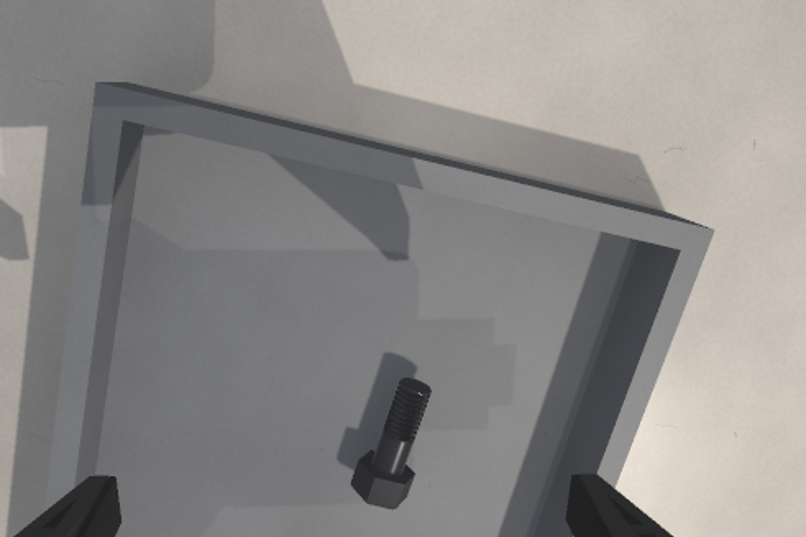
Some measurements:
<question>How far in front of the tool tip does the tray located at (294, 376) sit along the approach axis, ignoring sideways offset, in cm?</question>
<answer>5.2 centimeters in the pointing direction.</answer>
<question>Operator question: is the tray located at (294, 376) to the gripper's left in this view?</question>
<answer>yes</answer>
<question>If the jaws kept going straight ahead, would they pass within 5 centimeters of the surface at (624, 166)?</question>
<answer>no</answer>
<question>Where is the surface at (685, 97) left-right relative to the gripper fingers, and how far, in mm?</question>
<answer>It's 75 millimeters to the right.</answer>
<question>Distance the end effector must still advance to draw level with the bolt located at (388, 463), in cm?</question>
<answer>Around 4.2 centimeters to go.</answer>
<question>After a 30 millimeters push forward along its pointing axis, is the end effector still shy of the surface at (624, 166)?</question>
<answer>yes</answer>
